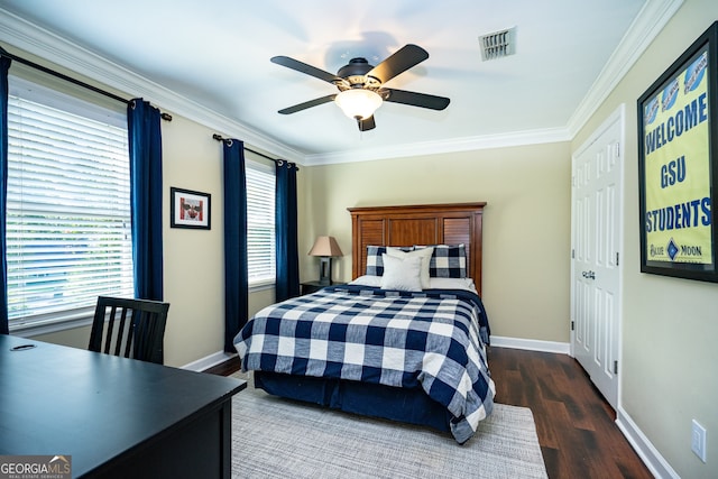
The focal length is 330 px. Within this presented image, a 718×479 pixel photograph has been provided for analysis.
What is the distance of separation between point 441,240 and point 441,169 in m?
0.91

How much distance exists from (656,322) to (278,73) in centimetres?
289

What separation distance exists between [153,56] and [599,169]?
3474 millimetres

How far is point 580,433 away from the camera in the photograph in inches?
82.7

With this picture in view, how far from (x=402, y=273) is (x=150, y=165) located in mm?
2387

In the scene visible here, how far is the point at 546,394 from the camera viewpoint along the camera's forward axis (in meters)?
2.64

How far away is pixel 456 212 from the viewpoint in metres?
3.98

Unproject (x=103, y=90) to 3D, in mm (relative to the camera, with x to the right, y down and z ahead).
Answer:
(-1844, -1078, 2373)

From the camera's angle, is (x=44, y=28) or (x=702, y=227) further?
(x=44, y=28)

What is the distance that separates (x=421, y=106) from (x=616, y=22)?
118 cm

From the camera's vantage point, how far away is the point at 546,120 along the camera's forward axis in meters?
3.41

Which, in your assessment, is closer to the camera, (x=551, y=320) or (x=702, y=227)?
(x=702, y=227)

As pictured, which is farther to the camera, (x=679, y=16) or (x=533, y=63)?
(x=533, y=63)

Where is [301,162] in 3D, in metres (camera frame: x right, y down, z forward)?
(-0.85, -1.14, 4.85)

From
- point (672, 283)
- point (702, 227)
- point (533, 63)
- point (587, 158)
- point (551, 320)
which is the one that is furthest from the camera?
point (551, 320)

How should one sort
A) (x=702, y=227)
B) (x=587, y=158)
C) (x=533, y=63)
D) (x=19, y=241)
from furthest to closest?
(x=587, y=158), (x=533, y=63), (x=19, y=241), (x=702, y=227)

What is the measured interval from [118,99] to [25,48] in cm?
52

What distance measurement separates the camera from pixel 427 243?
13.4 ft

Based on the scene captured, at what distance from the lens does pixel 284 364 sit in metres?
2.33

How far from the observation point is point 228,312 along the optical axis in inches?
133

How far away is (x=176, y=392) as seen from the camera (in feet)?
3.13

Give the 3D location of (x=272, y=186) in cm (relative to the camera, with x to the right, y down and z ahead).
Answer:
(-112, -68, 423)

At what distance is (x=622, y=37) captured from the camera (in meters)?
2.05
